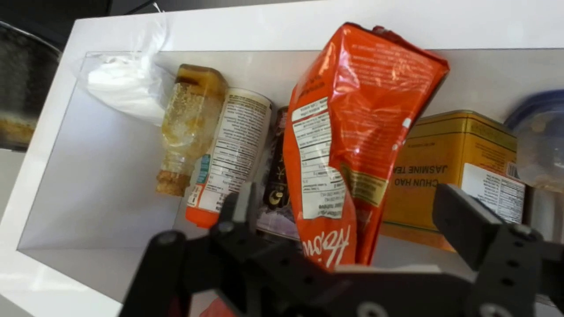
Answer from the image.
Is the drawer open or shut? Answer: It's open
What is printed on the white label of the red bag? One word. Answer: Text
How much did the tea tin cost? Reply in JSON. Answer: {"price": null, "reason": "The photo doesn't show what it cost"}
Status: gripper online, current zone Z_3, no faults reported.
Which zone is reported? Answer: Zone Z_3
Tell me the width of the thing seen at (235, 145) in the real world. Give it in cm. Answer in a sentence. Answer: The real-world width of the thing seen at (235, 145) is close to 5 cm.
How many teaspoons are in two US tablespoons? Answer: There are six teaspoons in two US tablespoons.
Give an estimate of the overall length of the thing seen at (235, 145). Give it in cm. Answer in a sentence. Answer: Measured along its longest side, the thing seen at (235, 145) is about 15 cm.
